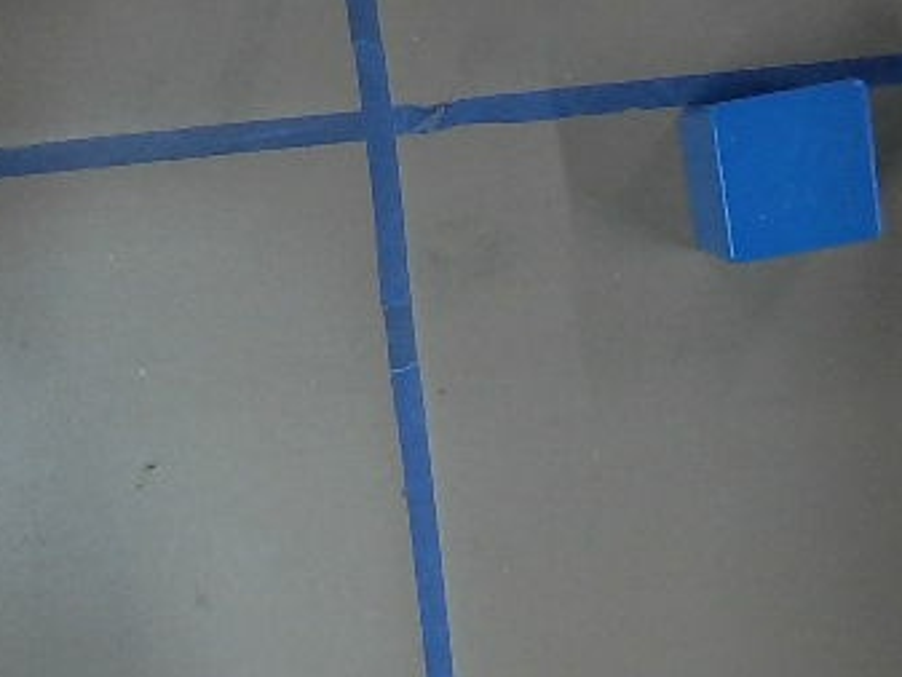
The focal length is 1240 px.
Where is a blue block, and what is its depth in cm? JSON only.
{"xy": [777, 161], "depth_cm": 38.0}
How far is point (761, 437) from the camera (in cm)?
45.1
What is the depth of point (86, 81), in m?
0.410
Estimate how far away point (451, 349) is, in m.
0.437
